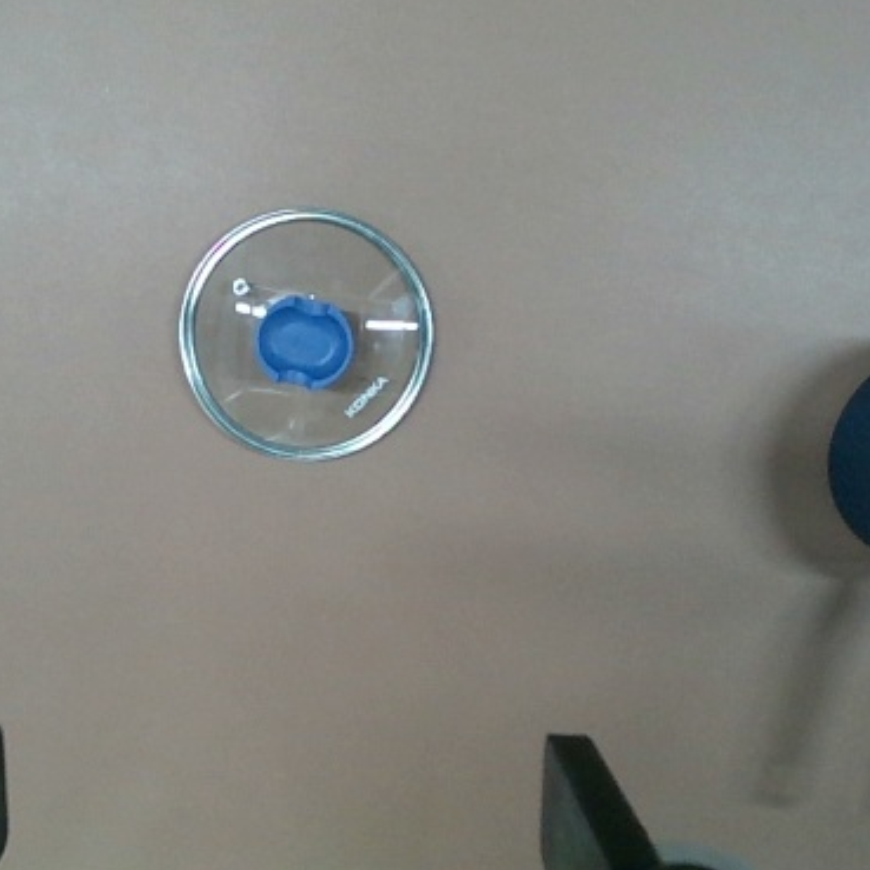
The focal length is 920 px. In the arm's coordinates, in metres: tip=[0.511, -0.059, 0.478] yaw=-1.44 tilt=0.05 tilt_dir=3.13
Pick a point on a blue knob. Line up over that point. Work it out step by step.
Blue knob: at (307, 347)
Going straight down, the gripper lands at: (323, 434)
Error right in the picture: about -0.008 m
Error up in the picture: about 0.064 m
Picture right, in the arm's axes = (cos(yaw), sin(yaw)) = (cos(-1.44), sin(-1.44)) = (0.130, -0.991)
Picture up, in the arm's axes = (-sin(yaw), cos(yaw)) = (0.991, 0.130)
Move = error right * picture right + error up * picture up = -0.008 * (0.130, -0.991) + 0.064 * (0.991, 0.130) = (0.062, 0.016) m
Goal = tip + move = (0.511, -0.059) + (0.062, 0.016) = (0.573, -0.043) m
Length of the move = sqrt(0.062^2 + 0.016^2) = 0.064 m
Lined up already (within 0.02 m)? 0.064 >= 0.02, so no
